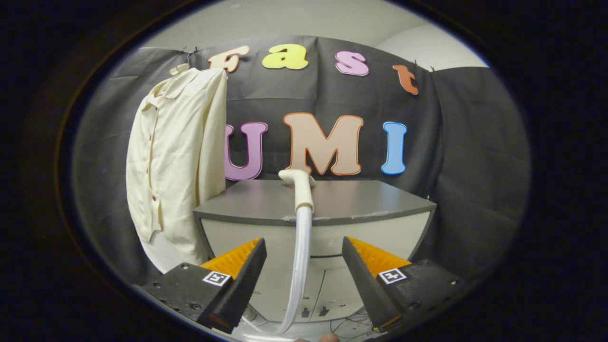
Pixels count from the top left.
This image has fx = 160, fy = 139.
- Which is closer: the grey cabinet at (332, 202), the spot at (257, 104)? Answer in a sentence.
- The grey cabinet at (332, 202) is closer to the camera.
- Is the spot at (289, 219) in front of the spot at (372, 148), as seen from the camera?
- Yes.
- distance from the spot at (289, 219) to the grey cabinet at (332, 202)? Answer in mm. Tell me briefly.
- 115 mm or so.
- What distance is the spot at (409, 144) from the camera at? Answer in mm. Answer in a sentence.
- It's roughly 683 mm from the lens.
